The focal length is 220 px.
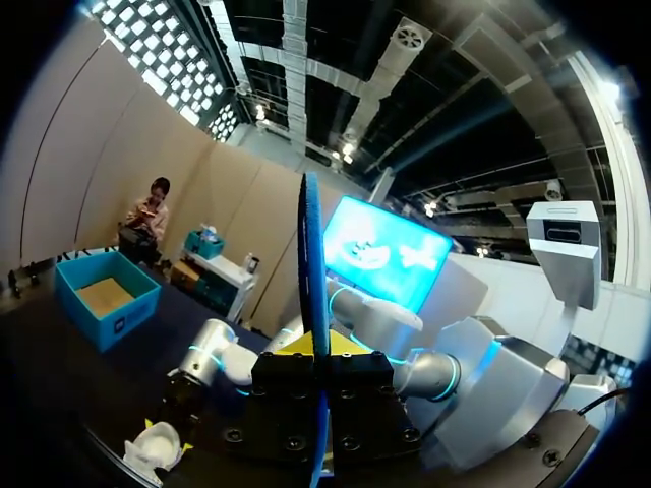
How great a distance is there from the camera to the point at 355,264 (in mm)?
1746

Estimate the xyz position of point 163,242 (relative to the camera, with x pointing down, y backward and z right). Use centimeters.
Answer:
(-8.7, -232.9, -218.3)

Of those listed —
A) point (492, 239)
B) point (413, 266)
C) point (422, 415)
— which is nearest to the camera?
point (422, 415)

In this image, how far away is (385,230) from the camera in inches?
65.40

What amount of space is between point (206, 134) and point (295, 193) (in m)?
1.519

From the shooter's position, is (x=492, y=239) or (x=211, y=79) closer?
(x=211, y=79)

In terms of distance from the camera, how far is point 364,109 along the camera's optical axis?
4209 mm

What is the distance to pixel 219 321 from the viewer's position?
1.719ft

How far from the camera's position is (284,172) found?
2323 mm

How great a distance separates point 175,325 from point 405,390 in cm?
85.5

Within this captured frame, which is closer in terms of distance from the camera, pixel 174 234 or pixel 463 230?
pixel 174 234

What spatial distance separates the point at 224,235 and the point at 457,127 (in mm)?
4583

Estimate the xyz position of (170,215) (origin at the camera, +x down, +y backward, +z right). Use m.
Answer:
(-0.439, -2.251, -1.992)

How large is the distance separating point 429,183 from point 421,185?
37.0 cm

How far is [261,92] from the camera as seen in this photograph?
5.283 m

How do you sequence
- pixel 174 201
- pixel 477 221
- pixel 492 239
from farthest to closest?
pixel 477 221
pixel 492 239
pixel 174 201

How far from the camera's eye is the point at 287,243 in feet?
7.516

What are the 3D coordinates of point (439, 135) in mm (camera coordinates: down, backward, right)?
(-2492, -3759, 2550)

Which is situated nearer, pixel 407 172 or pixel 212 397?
pixel 212 397

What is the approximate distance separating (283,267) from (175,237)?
1546 mm

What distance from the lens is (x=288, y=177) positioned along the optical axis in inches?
91.27

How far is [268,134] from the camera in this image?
7401 mm

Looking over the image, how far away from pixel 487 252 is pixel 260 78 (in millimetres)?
9613
